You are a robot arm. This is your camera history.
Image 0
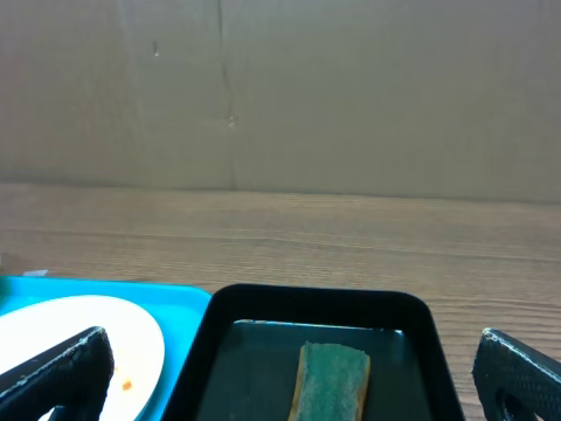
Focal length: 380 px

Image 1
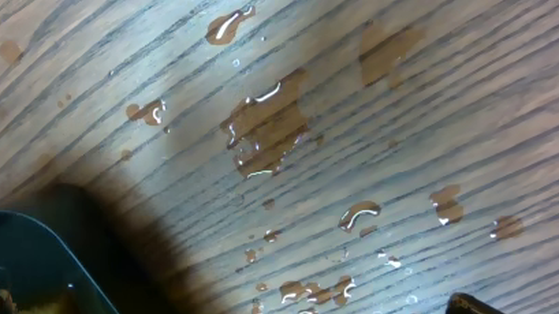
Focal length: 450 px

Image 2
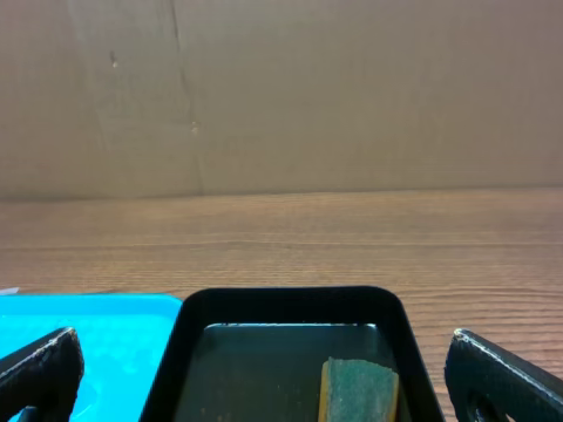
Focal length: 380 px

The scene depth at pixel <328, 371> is 27.8cm.
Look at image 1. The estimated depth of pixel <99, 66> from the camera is 17.0cm.
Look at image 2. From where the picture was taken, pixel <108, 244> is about 51.2cm away.
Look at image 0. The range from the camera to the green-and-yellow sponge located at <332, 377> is 26.9cm.
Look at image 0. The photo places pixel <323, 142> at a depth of 59.4cm.
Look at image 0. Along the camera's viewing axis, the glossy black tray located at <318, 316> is 35.0cm out.
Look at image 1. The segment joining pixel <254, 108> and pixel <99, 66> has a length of 6.5cm.
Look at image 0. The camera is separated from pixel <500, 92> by 52.3cm.
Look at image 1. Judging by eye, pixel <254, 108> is 17.6cm from the camera.
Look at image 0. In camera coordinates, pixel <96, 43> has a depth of 57.3cm.
